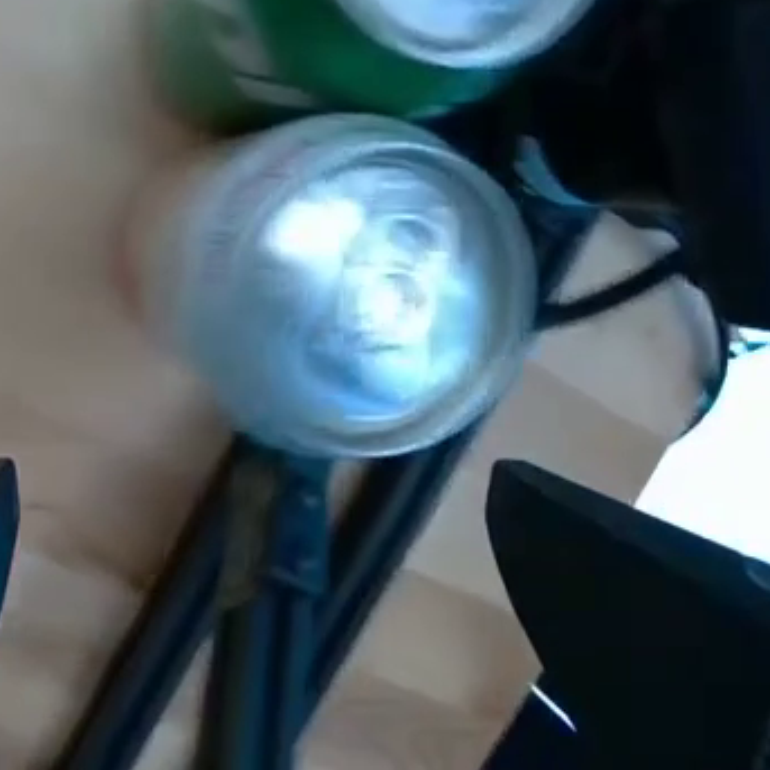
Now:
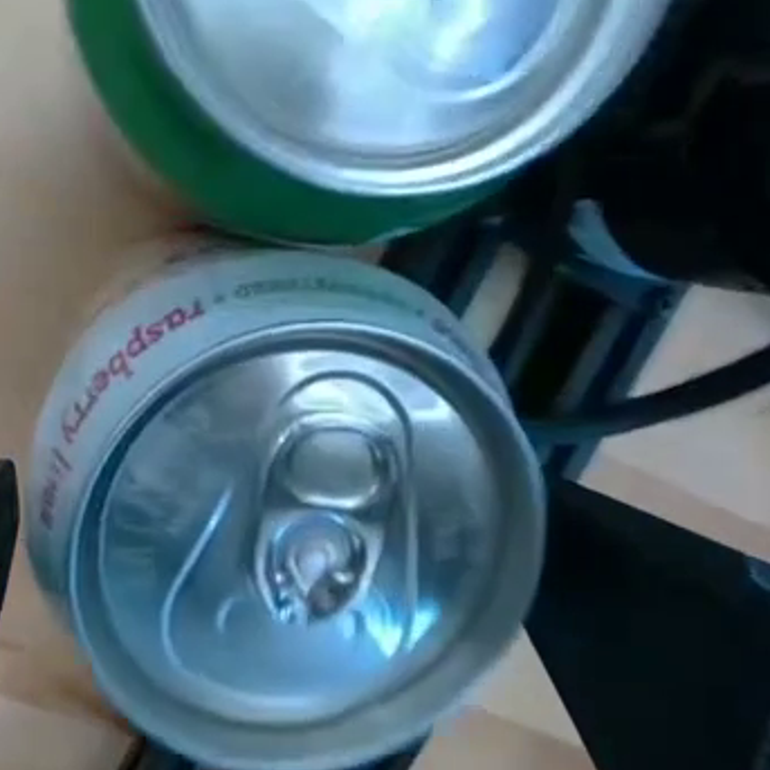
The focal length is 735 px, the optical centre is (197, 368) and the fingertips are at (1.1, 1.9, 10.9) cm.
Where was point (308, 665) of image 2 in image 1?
[375, 393]
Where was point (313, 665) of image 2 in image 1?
[378, 393]
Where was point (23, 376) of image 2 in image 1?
[71, 269]
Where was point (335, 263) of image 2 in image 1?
[393, 121]
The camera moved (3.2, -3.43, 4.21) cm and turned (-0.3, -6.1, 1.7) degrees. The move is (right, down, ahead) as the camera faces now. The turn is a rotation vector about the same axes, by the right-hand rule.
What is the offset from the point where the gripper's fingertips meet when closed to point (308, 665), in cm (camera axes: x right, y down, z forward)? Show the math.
Same point in image 1: (375, 393)
Lens distortion: small
Corrected for the turn = (375, 393) rotated by (0.3, 6.1, -1.7) degrees = (461, 383)
Parallax in y = 383 − 665 = -282 px
Pixels from centre = 383 − 368 = 15 px
Depth = (focal length × move down − pixels from centre × move ahead) / parallax = (735 × (-3.43) − 15 × 4.21) / (-282) = (-2521.05 − 63.15) / (-282) = -2584.2 / (-282) = 9.2 cm
Right of the camera = (x − centre x) × depth / focal length = (308 − 197) × 9.2 / 735 = 1.4 cm
Down from the camera = (y − centre y) × depth / focal length = (665 − 368) × 9.2 / 735 = 3.7 cm
From the fingertips = (right, down, depth) − fingertips = (1.4, 3.7, 9.2) − (1.1, 1.9, 10.9) = (0.3, 1.8, -1.7) cm
Would closing now pinch that exact spot? maybe
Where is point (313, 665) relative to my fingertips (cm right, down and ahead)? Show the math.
Same point in image 1: (378, 393)
Lens distortion: small
Corrected for the turn = (378, 393) rotated by (0.3, 6.1, -1.7) degrees = (464, 383)
Parallax in y = 383 − 665 = -282 px
Pixels from centre = 383 − 368 = 15 px
Depth = (focal length × move down − pixels from centre × move ahead) / parallax = (735 × (-3.43) − 15 × 4.21) / (-282) = (-2521.05 − 63.15) / (-282) = -2584.2 / (-282) = 9.2 cm
Right of the camera = (x − centre x) × depth / focal length = (313 − 197) × 9.2 / 735 = 1.5 cm
Down from the camera = (y − centre y) × depth / focal length = (665 − 368) × 9.2 / 735 = 3.7 cm
From the fingertips = (right, down, depth) − fingertips = (1.5, 3.7, 9.2) − (1.1, 1.9, 10.9) = (0.4, 1.8, -1.7) cm
Would closing now pinch that exact spot? maybe
